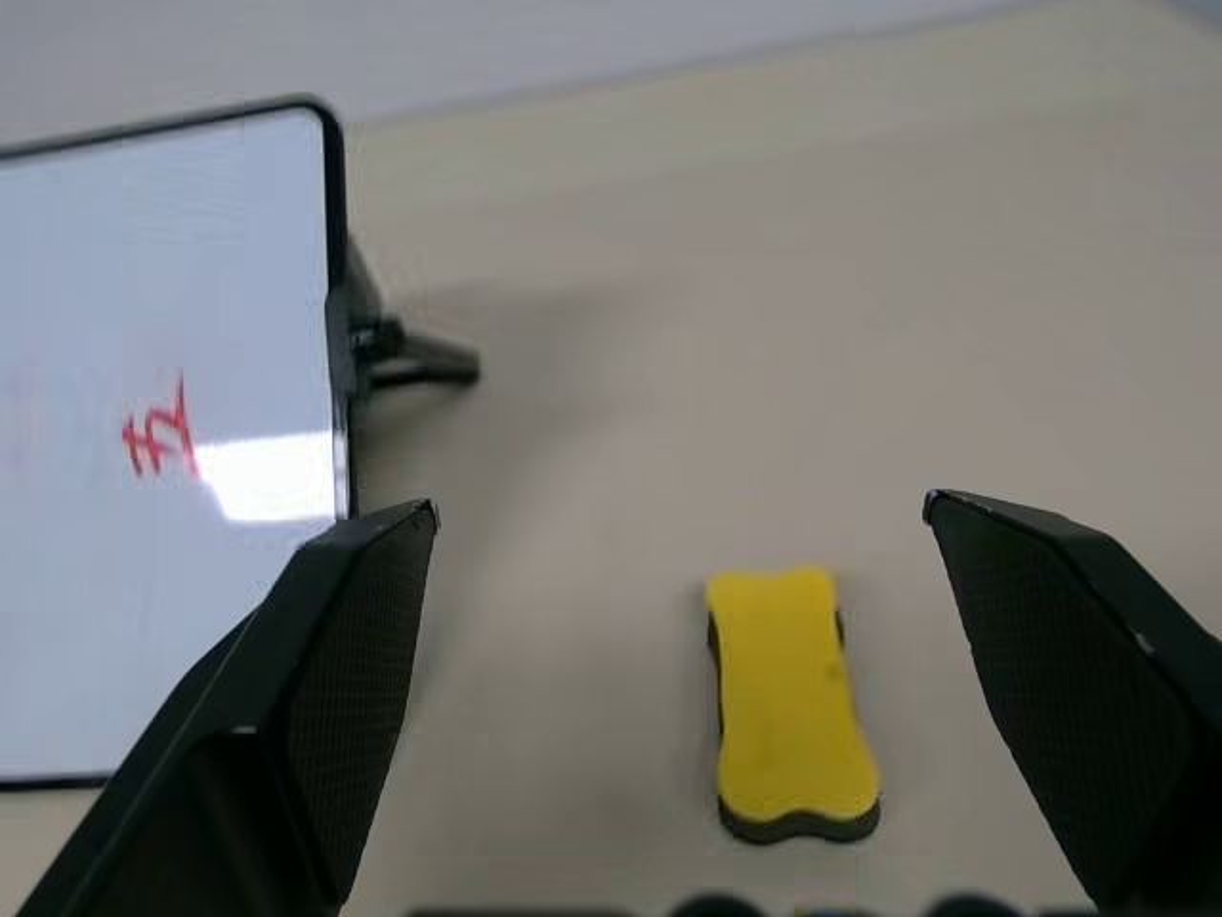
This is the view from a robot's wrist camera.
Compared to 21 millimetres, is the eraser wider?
yes
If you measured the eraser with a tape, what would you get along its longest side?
67 millimetres
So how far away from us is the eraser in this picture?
190 millimetres
